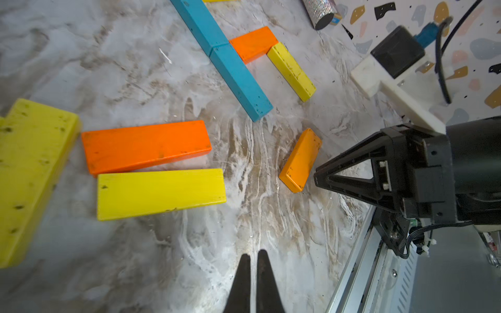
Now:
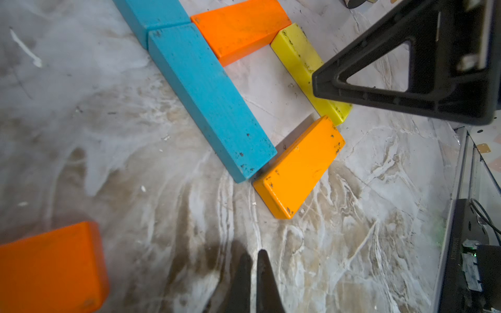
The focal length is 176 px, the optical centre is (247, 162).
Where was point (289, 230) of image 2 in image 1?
[280, 149]
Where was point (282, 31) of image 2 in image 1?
[273, 46]
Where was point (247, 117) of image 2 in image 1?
[258, 89]
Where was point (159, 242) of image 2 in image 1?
[223, 140]
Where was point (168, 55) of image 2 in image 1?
[222, 59]
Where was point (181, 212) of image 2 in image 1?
[230, 130]
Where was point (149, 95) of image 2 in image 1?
[211, 77]
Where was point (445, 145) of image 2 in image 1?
[389, 123]
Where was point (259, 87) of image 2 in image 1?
[261, 77]
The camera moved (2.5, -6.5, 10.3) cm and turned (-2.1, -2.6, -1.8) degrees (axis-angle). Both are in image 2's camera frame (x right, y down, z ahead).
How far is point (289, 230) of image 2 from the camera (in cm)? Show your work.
In image 1: (280, 149)
Lens distortion: small
Without the rotation = (280, 149) rotated by (2.1, 2.6, 1.8) degrees = (289, 144)
Shift in y = 144 - 230 = -86 px
Pixels from centre = 144 - 162 = -18 px
Depth = (focal length * move down - pixels from centre * move ahead) / shift = (176 * (-6.5) - (-18) * 10.3) / (-86) = (-1144 - (-185.4)) / (-86) = -958.6 / (-86) = 11.1 cm
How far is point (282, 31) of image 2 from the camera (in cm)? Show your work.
In image 1: (273, 46)
Lens distortion: small, but non-square pixels can throw off triangulation
Estimated depth ~ 14.0 cm
